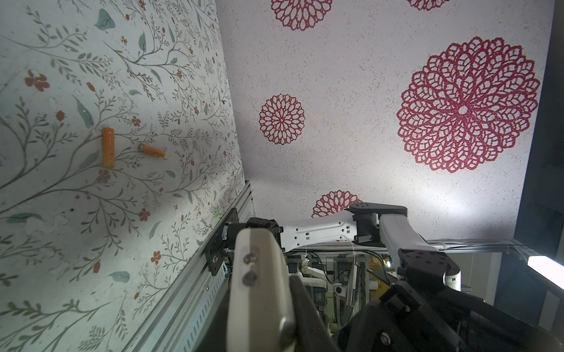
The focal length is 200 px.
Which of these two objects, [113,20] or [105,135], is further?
[113,20]

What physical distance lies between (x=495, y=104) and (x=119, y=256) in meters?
1.01

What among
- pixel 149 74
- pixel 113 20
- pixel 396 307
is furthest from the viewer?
pixel 149 74

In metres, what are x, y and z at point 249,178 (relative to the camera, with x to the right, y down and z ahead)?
(-0.065, 0.016, 0.813)

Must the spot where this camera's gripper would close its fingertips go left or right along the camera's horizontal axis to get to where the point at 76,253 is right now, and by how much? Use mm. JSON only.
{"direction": "left", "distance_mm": 183}

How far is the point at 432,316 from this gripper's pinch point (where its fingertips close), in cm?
14.4

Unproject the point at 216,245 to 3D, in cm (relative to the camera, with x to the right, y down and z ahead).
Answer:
(-11.3, 15.3, 45.3)

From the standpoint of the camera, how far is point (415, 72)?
62.6cm

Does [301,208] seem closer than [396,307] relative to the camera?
No

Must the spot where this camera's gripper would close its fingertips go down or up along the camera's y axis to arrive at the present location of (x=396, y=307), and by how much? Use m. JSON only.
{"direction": "down", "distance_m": 0.051}

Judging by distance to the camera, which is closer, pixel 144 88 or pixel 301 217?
pixel 144 88

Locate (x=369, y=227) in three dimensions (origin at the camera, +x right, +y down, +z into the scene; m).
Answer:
(0.255, 0.122, 0.480)

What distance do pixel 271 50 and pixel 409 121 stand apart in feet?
1.71

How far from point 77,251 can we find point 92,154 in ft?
0.31

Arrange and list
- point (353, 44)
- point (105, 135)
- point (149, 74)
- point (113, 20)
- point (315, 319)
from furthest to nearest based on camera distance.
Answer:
point (353, 44)
point (149, 74)
point (113, 20)
point (105, 135)
point (315, 319)

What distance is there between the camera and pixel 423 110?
0.65 meters

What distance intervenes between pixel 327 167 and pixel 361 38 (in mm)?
407

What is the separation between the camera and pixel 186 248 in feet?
1.19

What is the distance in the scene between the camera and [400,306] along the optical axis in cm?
16.0

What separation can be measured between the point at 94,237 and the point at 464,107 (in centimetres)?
95.6

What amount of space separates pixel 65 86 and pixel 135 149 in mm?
94

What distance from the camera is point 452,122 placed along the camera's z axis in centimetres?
64.4

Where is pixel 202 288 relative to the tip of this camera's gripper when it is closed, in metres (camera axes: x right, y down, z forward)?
(-0.125, 0.166, 0.306)

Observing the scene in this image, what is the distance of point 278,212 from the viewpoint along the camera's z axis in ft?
2.74

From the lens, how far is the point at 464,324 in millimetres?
183

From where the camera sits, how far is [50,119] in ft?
0.60

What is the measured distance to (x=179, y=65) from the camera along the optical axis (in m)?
0.39
